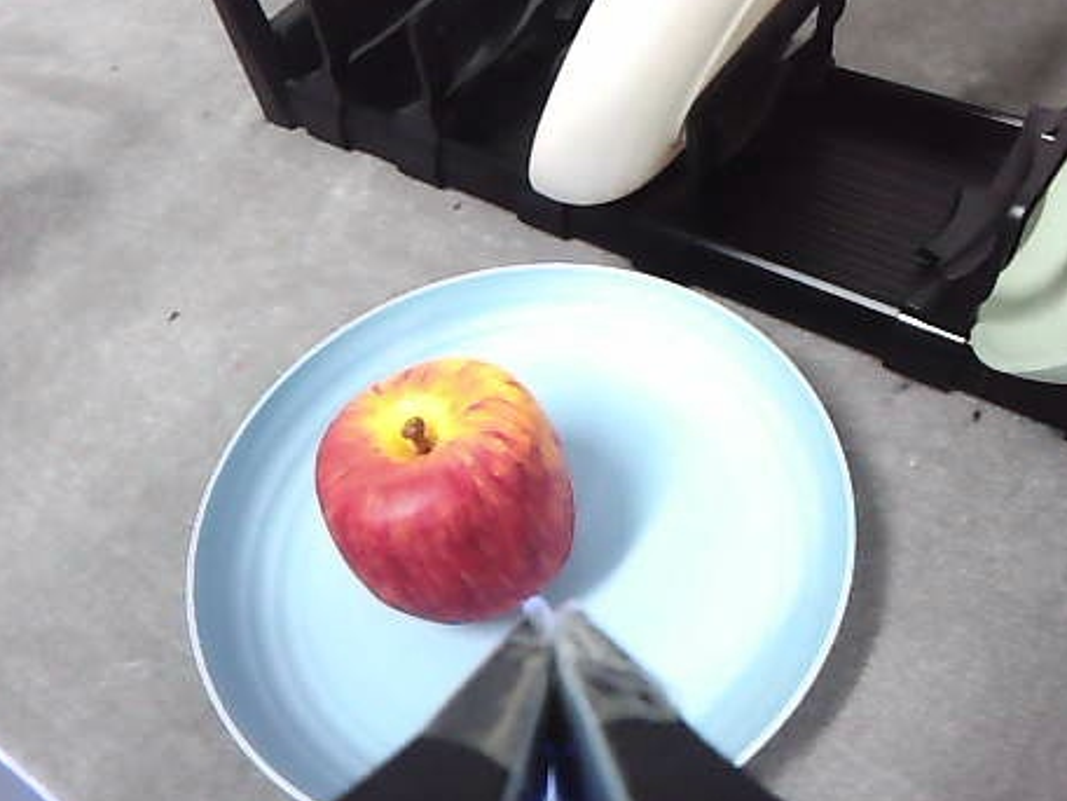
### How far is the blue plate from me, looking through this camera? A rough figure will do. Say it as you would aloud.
Thirty-two centimetres

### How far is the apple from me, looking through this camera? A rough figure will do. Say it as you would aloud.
Twenty-seven centimetres

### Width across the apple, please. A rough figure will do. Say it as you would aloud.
Seven centimetres

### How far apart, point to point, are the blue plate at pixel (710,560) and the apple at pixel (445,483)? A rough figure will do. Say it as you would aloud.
Ten centimetres

